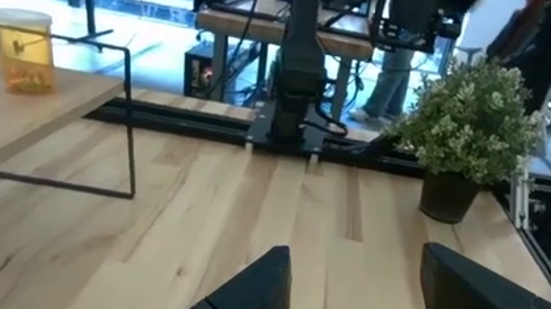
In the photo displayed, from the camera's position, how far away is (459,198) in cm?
54.8

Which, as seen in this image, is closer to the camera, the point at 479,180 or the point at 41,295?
the point at 41,295

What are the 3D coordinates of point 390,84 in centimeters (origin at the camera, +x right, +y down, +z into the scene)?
(83.1, -50.4, 304.6)

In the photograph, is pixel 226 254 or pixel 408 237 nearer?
pixel 226 254

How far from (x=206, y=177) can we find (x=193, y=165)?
3.7 centimetres

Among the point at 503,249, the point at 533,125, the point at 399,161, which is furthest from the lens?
the point at 399,161

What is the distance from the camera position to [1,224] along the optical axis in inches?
18.24

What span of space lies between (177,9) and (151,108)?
138.49 inches

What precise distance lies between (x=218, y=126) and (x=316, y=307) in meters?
0.421

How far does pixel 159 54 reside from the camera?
155.66 inches

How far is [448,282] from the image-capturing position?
0.272 ft

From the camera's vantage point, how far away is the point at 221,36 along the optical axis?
81.59 inches

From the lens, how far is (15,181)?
1.779 ft

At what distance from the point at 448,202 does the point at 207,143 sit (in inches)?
15.22

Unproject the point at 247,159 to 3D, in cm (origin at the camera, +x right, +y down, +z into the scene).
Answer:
(-4.3, 0.8, 68.1)

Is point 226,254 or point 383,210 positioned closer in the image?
point 226,254

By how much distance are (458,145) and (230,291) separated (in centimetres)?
45.5

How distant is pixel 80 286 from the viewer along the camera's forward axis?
0.396 metres

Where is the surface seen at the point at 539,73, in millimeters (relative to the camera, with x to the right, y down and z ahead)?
(393, -121, 604)

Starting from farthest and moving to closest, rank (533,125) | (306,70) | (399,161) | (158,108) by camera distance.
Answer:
(158,108), (399,161), (306,70), (533,125)

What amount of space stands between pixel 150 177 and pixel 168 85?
2792mm

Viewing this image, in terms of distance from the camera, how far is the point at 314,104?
0.701 m

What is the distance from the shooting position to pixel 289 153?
70.6 cm
